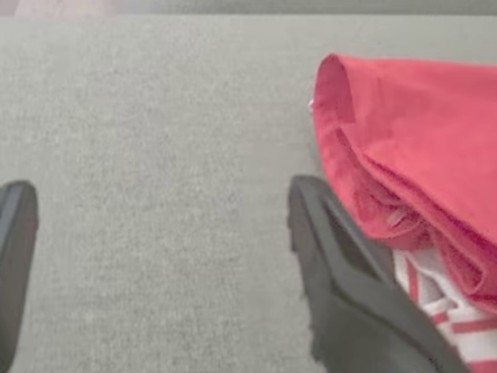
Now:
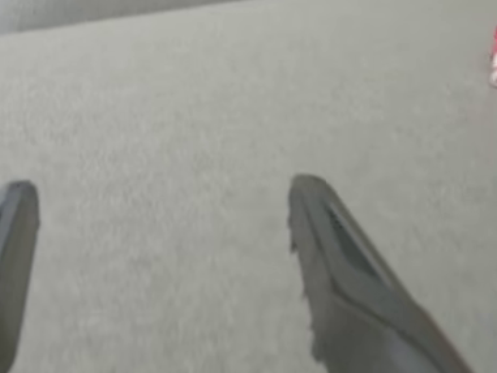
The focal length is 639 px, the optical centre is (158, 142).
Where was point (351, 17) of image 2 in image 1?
[468, 32]
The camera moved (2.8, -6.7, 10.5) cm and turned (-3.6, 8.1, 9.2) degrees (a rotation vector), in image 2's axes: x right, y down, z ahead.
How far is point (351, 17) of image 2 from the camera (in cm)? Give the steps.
In image 1: (468, 32)
Lens distortion: small
Without the rotation = (468, 32) rotated by (3.6, -8.1, -9.2) degrees = (344, -42)
Parallax in y = -42 - 17 = -59 px
Pixels from centre = -42 - 142 = -184 px
Depth = (focal length * move down - pixels from centre * move ahead) / parallax = (639 * (-6.7) - (-184) * 10.5) / (-59) = (-4281.3 - (-1932)) / (-59) = -2349.3 / (-59) = 39.8 cm
